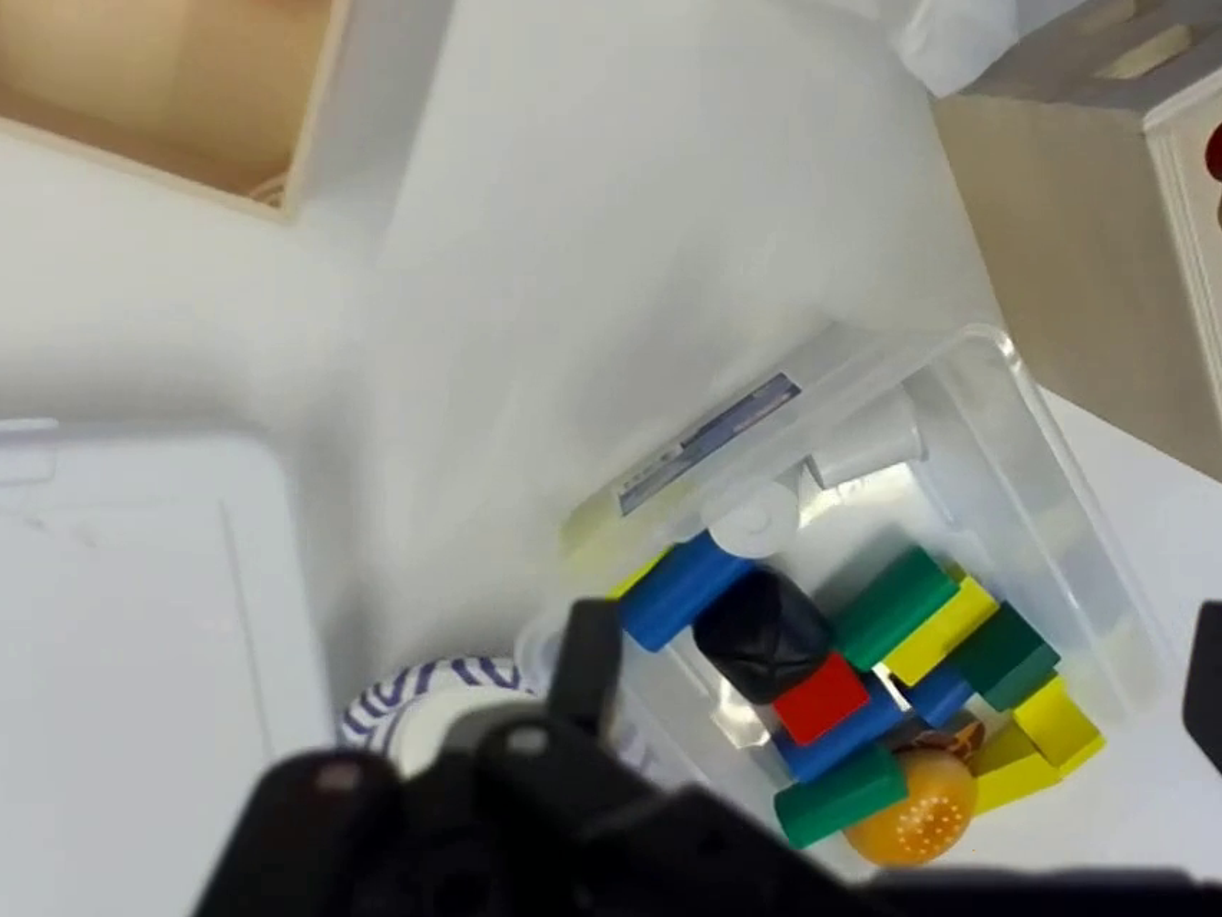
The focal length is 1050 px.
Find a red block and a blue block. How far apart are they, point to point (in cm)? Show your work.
Red block: pixel (823, 701), depth ≈ 48.9 cm
Blue block: pixel (681, 589), depth ≈ 44.7 cm
Offset in the image plane ≈ 8.5 cm
Depth offset = 48.9 - 44.7 = 4.2 cm
Distance = sqrt(offset in the image plane^2 + depth offset^2) = sqrt(8.5^2 + 4.2^2) = 9.5 cm
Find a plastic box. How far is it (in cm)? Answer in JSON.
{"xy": [1024, 465], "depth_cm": 40.5}
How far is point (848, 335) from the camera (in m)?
0.446
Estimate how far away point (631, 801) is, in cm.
9.9
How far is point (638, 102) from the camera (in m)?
0.393
